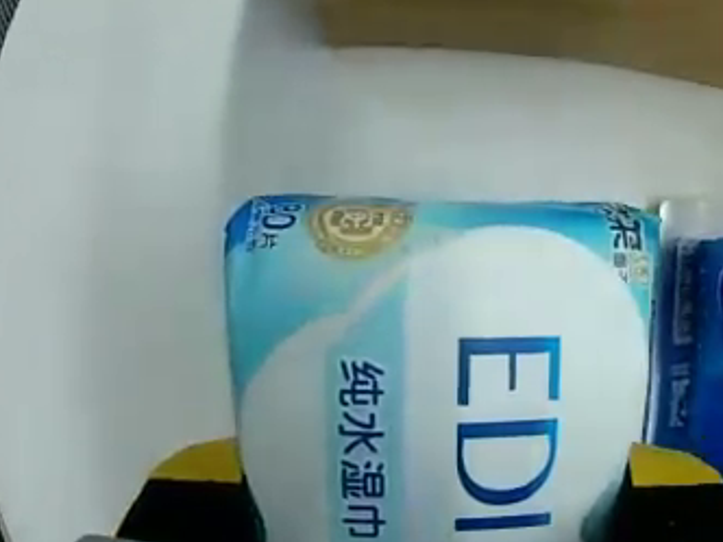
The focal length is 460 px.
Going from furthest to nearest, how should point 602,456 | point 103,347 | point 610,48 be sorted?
point 103,347 → point 610,48 → point 602,456

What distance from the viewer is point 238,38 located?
0.445 feet

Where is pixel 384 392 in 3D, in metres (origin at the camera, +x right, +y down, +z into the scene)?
(0.003, 0.019, 0.071)

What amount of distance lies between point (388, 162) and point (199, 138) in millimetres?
61

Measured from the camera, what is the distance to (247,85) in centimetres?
13.5

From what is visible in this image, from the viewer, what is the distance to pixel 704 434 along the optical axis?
0.320 feet

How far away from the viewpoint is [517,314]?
7.0cm

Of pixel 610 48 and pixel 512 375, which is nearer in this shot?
pixel 512 375

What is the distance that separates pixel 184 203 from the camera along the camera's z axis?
0.445ft

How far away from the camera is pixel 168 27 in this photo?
5.45 inches

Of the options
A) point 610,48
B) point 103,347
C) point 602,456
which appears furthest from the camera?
point 103,347

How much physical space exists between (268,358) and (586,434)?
5.5cm

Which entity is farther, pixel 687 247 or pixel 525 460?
pixel 687 247

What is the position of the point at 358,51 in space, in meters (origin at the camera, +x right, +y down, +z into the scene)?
(-0.002, -0.068, 0.131)

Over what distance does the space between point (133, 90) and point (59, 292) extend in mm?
76

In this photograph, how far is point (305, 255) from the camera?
77mm

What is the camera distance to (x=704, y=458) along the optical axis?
9.6 centimetres

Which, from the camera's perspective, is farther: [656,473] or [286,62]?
[286,62]

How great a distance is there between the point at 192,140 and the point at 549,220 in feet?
0.368

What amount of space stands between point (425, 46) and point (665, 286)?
0.106 meters

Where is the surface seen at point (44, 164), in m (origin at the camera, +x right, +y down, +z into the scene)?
(-0.124, -0.038, 0.142)

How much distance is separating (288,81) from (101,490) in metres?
0.160

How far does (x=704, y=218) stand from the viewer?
11.9cm
